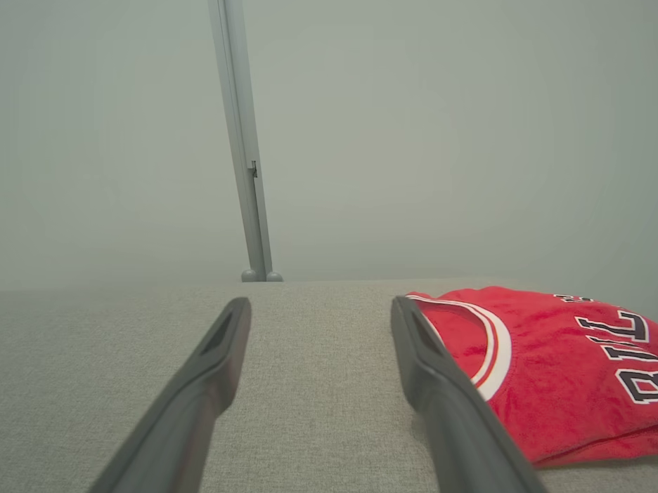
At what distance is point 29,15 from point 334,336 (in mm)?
879

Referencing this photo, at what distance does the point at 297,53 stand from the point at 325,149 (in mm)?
182

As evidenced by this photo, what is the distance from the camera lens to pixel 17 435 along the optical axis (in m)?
0.261

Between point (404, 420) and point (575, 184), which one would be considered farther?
point (575, 184)

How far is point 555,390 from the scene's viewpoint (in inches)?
9.91

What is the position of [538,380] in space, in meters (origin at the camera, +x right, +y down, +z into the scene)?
(0.158, 0.101, 0.258)

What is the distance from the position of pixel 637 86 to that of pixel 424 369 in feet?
2.845

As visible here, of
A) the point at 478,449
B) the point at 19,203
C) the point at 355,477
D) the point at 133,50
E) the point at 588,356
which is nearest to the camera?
the point at 478,449

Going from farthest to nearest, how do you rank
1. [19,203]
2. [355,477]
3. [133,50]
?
1. [19,203]
2. [133,50]
3. [355,477]

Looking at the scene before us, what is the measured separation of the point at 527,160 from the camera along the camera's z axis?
0.726 meters

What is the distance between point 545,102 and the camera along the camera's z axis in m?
0.687

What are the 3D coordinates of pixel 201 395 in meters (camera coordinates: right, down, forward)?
(-0.027, 0.032, 0.070)

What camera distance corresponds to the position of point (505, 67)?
0.671m

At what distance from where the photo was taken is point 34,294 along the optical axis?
525 millimetres

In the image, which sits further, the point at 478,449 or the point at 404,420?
the point at 404,420

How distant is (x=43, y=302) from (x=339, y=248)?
0.562 metres

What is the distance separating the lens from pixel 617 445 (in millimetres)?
236

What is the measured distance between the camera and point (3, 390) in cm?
30.7

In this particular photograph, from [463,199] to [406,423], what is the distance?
58.7 centimetres

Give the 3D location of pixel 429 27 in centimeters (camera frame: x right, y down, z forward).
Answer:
(17.9, -39.3, 65.5)

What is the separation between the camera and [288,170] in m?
0.756

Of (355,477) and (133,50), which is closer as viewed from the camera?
(355,477)

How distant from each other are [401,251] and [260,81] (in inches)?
18.20
